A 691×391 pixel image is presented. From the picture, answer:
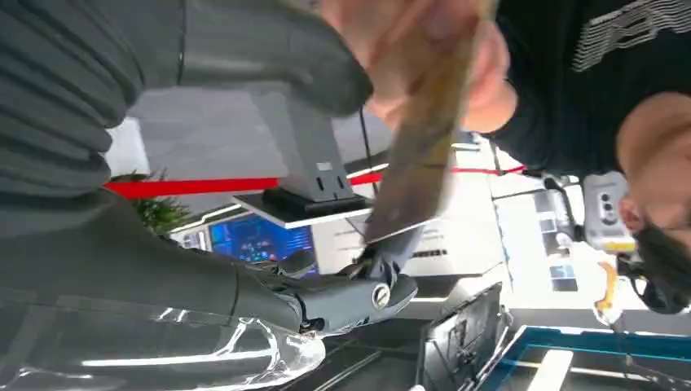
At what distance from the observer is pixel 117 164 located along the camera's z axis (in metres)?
2.42

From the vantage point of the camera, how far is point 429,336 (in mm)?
2462

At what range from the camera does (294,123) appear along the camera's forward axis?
1246mm

